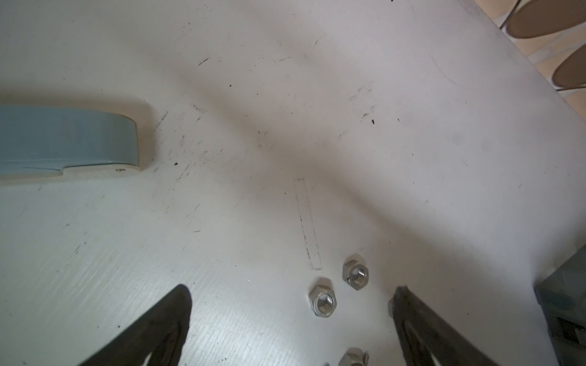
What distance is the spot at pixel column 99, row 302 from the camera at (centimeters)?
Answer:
16.2 cm, roughly.
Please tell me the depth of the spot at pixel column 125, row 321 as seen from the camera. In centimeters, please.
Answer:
Close to 16.5 cm.
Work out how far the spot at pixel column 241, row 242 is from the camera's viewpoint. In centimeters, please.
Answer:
It's 19.4 cm away.
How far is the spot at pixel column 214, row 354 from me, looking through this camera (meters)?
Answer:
Roughly 0.180 m.
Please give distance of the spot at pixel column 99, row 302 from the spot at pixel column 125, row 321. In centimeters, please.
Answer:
Straight line: 2.5 cm.
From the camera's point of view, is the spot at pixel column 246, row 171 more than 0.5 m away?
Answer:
nope
